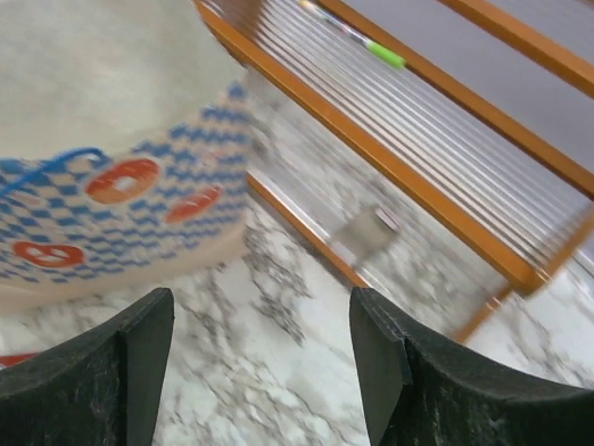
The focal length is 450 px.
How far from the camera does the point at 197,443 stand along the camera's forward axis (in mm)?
416

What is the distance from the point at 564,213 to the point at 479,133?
0.349 feet

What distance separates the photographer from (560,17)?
0.339 metres

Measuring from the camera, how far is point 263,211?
0.554 meters

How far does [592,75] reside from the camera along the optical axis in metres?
0.276

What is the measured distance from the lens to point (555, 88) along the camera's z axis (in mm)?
451

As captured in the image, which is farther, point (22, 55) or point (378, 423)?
point (22, 55)

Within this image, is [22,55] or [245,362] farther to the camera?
[245,362]

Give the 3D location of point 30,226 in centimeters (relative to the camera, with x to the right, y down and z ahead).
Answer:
(-18.4, 0.3, 30.1)

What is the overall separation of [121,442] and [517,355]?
0.490 meters

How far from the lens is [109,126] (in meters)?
0.466

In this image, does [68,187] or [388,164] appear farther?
[388,164]

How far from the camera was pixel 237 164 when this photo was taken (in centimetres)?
35.6

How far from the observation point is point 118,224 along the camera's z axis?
1.091 ft

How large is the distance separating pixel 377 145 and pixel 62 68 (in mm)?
294

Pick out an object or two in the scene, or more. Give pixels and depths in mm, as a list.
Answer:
- paper bag (110, 208): 311 mm
- wooden rack (417, 114): 447 mm

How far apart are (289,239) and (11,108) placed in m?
0.309

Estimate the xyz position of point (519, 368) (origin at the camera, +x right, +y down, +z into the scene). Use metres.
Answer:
(0.239, 0.156, 0.480)
